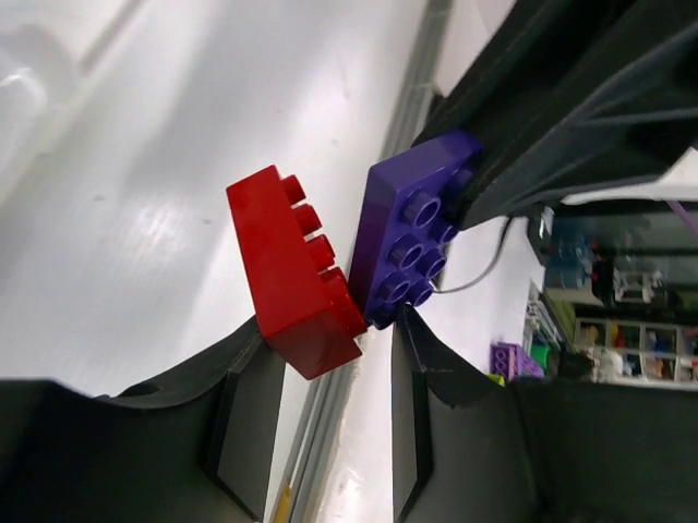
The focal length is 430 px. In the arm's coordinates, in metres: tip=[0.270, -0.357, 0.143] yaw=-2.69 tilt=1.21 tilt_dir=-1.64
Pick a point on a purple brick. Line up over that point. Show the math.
Purple brick: at (404, 234)
Spot straight below the gripper: (148, 305)
Gap right in the picture ≈ -0.017 m, after correcting for the viewing angle (in raw pixels, the point is right of the landing spot)
Gap up in the picture ≈ 0.023 m
Picture right, in the arm's axes = (cos(yaw), sin(yaw)) = (cos(-2.69), sin(-2.69)) = (-0.900, -0.436)
Picture up, in the arm's axes = (-sin(yaw), cos(yaw)) = (0.436, -0.900)
Move = gap right × picture right + gap up × picture up = -0.017 × (-0.900, -0.436) + 0.023 × (0.436, -0.900) = (0.025, -0.013) m
Target = tip + move = (0.270, -0.357) + (0.025, -0.013) = (0.295, -0.370) m
Length of the move = √(0.025² + (-0.013)²) = 0.028 m
Already lined up (within 0.02 m)? 0.028 ≥ 0.02, so no
